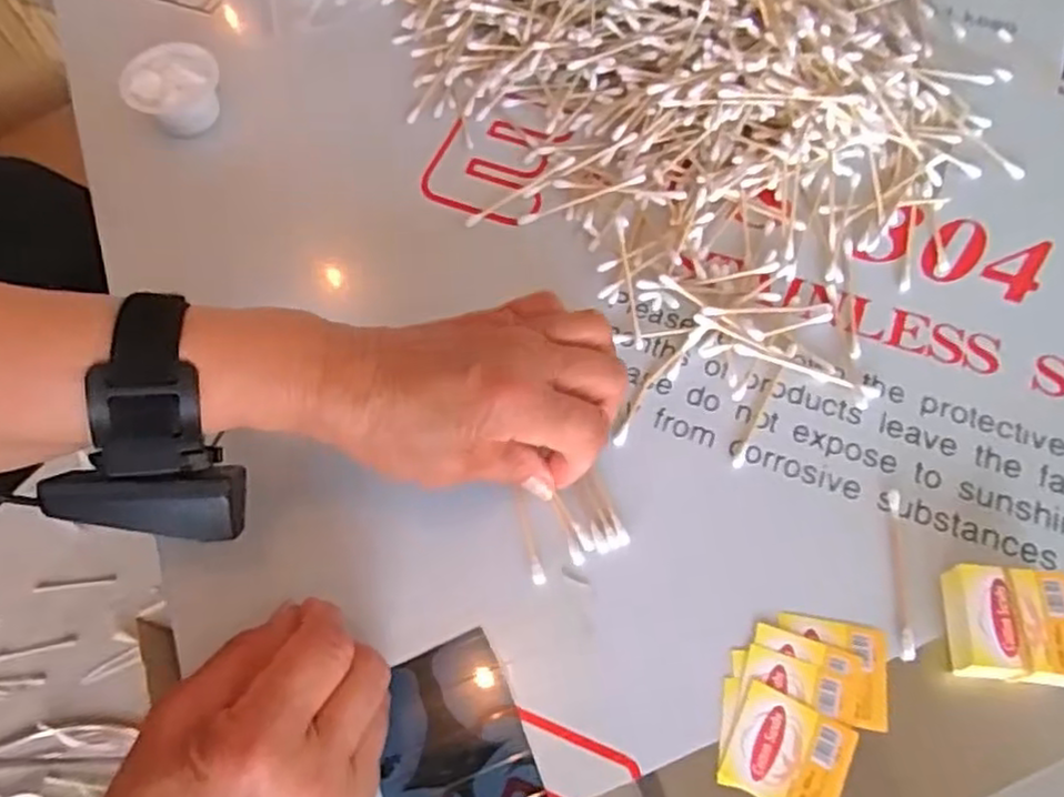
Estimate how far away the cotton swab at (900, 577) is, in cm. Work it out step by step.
Opposite edges: (891, 488), (909, 662)
Physical size ≈ 7.5 cm
Apparent size = √((909 - 891)² + (662 - 488)²) = 175 px
Focal length ≈ 750 px
Depth = focal length · physical size / apparent size = 750 · 7.5 / 175 = 32.1 cm
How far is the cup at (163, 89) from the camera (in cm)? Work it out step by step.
Opposite edges: (118, 82), (219, 81)
Physical size ≈ 5.9 cm
Apparent size = √((219 - 118)² + (82 - 81)²) = 101 px
Depth = focal length · physical size / apparent size = 750 · 5.9 / 101 = 43.8 cm
